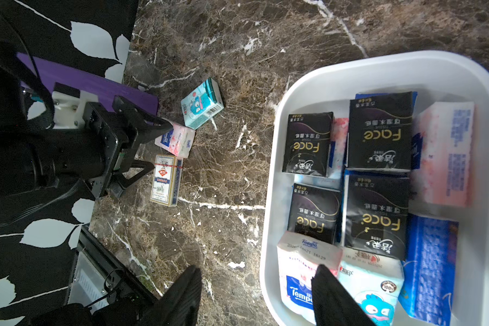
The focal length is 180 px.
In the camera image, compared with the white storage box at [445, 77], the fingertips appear lower.
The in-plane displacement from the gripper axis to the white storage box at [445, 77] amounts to 6.0 in right and 3.3 in up.
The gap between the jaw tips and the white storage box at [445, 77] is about 7.8 in.
